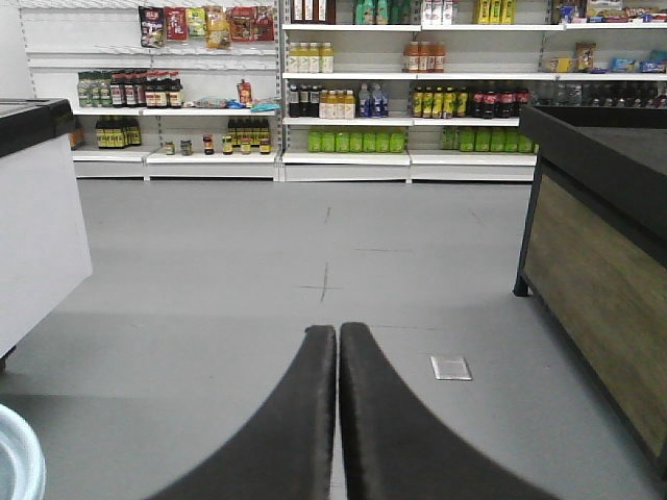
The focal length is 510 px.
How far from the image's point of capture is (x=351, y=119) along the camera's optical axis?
3.585 meters

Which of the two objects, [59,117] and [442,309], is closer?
[59,117]

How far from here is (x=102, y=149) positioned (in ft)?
12.736

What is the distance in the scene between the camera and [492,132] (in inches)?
147.07

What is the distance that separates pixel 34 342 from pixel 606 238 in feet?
6.089

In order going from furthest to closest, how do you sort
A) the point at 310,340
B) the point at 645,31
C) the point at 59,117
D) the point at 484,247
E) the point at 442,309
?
the point at 645,31 → the point at 484,247 → the point at 442,309 → the point at 59,117 → the point at 310,340

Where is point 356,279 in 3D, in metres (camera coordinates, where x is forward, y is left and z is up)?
(2.270, -0.120, -0.205)

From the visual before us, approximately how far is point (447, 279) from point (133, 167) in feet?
8.074

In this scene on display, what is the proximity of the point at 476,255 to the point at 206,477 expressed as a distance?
2.563m

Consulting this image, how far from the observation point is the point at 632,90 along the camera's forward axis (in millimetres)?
3593

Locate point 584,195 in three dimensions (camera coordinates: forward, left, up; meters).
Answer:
(1.497, -0.733, 0.110)

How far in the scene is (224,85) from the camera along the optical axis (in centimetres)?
384.5

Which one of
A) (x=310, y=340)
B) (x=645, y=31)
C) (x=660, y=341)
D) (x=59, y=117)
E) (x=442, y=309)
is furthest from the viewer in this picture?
(x=645, y=31)

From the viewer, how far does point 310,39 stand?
12.135 ft

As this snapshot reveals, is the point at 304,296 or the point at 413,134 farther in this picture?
the point at 413,134

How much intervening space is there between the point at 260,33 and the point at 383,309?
2483 millimetres

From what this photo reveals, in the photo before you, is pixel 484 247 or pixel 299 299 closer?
pixel 299 299

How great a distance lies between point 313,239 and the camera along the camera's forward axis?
106.66 inches

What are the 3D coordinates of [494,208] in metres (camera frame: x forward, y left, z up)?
(3.150, -1.003, 0.149)

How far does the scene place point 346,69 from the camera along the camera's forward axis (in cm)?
377.3

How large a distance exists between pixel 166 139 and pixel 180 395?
2807 millimetres

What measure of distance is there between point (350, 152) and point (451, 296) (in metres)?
1.903

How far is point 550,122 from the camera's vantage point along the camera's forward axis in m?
1.610
